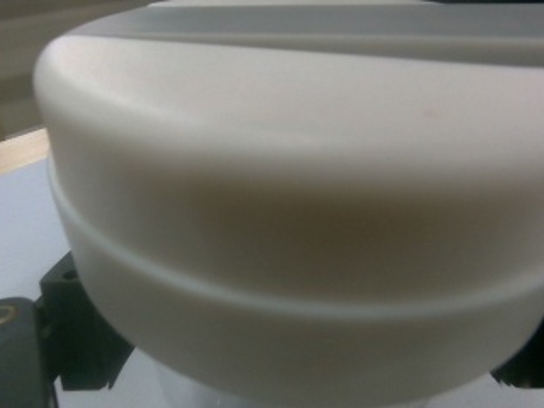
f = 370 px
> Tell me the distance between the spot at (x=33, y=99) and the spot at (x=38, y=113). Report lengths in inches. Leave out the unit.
1.9
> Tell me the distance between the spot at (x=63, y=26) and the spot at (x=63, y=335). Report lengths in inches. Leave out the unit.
56.4
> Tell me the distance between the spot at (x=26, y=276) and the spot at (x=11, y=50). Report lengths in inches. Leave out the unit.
50.3
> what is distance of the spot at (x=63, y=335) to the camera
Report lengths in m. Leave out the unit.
0.068
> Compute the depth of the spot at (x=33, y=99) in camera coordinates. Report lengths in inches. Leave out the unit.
47.7
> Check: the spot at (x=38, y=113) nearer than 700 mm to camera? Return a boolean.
False
